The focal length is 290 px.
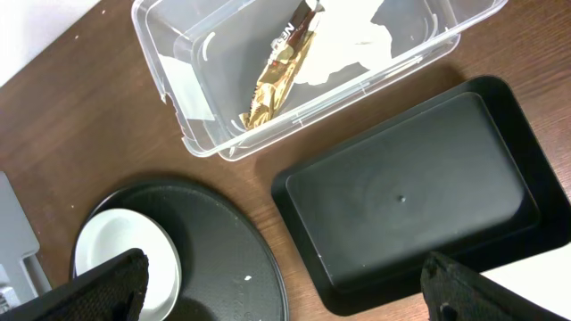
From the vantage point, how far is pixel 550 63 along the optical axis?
302 millimetres

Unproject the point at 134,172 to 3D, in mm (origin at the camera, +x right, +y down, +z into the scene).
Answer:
(-228, 20, 442)

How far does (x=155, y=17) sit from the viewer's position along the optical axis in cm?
32.3

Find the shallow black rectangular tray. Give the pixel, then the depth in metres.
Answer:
[410,186], 0.342 metres

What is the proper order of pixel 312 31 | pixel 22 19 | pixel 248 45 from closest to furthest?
pixel 312 31 → pixel 248 45 → pixel 22 19

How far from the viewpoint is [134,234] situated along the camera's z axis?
44.0 cm

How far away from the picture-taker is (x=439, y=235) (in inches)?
13.28

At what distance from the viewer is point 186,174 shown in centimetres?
41.9

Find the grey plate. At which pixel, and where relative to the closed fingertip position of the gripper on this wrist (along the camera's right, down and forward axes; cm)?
[125, 234], offset (-24.3, 8.1, 35.0)

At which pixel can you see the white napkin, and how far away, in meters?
(358, 45), 0.327 meters

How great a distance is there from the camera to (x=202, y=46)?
396mm

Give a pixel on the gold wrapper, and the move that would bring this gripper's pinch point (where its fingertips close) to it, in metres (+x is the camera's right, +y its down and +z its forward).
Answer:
(277, 80), offset (-0.006, -0.125, 0.238)

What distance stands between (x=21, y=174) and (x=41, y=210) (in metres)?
0.07

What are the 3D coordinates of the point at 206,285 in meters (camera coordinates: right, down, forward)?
(-0.111, 0.184, 0.418)

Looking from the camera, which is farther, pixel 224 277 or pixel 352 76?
pixel 224 277

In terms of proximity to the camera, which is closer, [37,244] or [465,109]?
[465,109]

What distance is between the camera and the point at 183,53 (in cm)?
38.1

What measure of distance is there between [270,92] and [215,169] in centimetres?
14.1

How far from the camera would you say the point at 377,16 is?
0.34m

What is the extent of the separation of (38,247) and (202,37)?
45.8 centimetres

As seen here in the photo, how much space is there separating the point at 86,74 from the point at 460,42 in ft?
1.73

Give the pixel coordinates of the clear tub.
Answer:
(178, 53)
